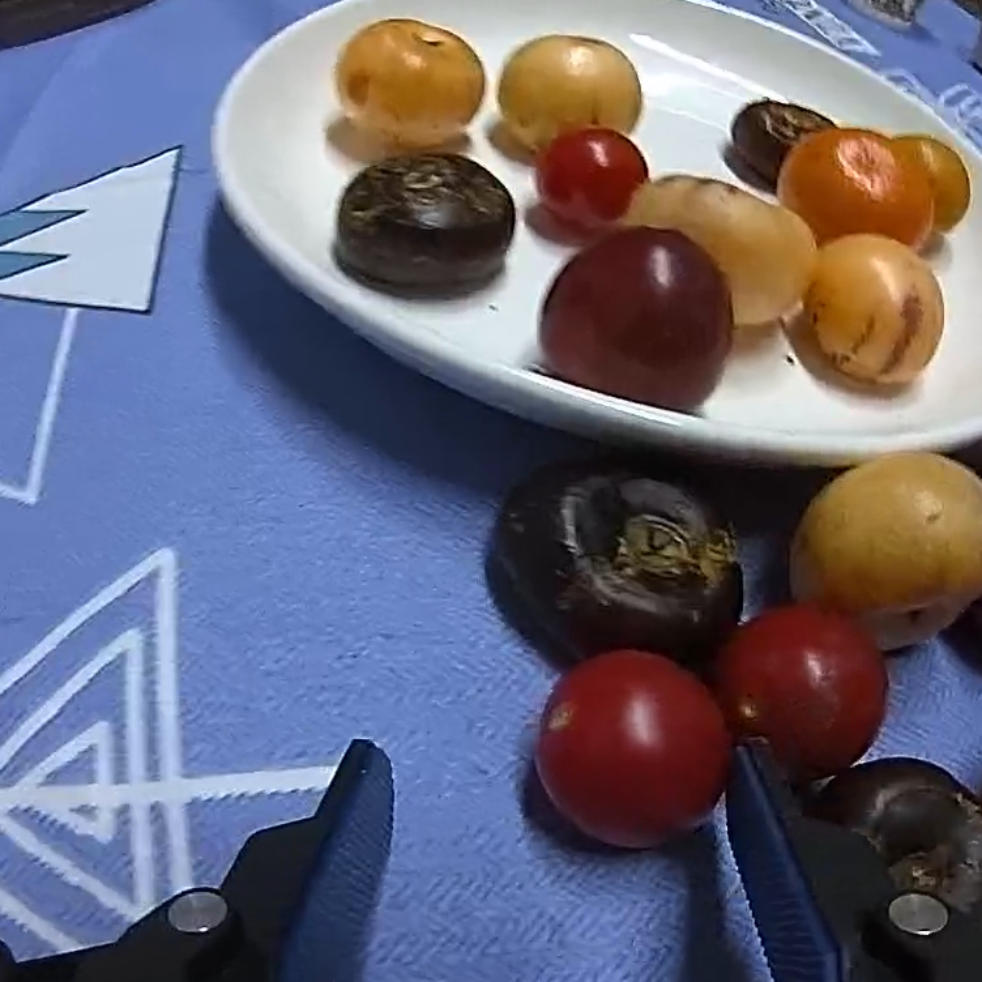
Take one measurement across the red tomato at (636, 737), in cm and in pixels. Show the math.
Physical size ≈ 3.0 cm
Endpoints: (612, 843), (656, 655)
Apparent size = sqrt((656 - 612)^2 + (843 - 655)^2) = 193 px
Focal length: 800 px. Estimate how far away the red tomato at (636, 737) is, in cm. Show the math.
Distance = focal length * physical size / apparent size = 800 * 3.0 / 193 = 12.4 cm
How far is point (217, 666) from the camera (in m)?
0.135
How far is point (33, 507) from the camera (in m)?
0.145
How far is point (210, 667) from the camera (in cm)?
13.5
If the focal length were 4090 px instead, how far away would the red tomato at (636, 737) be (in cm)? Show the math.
Distance = focal length * physical size / apparent size = 4090 * 3.0 / 193 = 63.6 cm
